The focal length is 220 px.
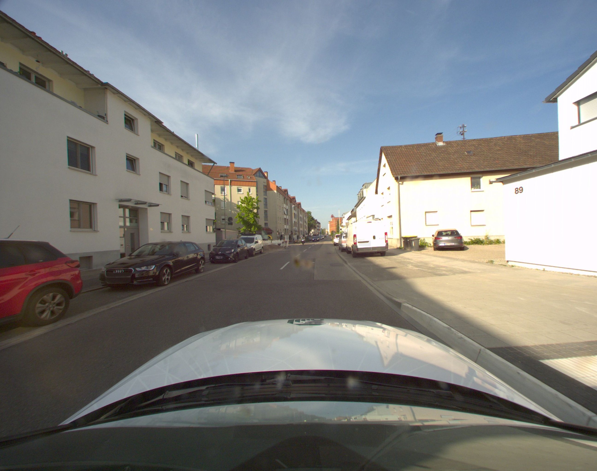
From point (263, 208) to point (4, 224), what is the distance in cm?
4234

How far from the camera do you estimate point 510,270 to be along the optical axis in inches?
276

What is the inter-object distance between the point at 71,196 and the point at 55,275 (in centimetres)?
825

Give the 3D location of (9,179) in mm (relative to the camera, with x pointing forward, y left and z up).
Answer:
(7862, 10324, 1920)

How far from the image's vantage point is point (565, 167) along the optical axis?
20.6 feet

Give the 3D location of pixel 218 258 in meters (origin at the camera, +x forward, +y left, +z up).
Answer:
(13.18, 4.94, -1.43)

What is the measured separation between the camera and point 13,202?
7936 millimetres

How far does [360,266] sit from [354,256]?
3.56 metres

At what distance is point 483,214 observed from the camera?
720 inches

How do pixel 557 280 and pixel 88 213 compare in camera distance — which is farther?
pixel 88 213

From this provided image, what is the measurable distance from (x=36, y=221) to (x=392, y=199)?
866 inches

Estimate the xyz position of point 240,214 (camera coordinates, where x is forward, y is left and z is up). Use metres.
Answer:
(39.34, 11.01, 3.44)

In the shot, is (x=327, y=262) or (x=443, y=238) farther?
(x=443, y=238)

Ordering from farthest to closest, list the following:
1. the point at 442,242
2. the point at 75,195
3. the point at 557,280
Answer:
the point at 442,242 > the point at 75,195 > the point at 557,280

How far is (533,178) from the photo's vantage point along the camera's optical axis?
715 cm

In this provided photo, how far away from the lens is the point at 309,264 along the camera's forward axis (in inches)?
475

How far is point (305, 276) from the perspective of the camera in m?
8.34

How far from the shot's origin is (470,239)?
59.8 feet

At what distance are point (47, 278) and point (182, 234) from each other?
1462 centimetres

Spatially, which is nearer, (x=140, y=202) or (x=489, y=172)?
(x=140, y=202)

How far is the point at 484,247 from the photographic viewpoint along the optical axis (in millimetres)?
15838

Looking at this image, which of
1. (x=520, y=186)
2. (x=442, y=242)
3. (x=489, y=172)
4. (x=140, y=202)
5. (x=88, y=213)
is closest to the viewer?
(x=520, y=186)

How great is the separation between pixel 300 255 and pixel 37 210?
1355 centimetres
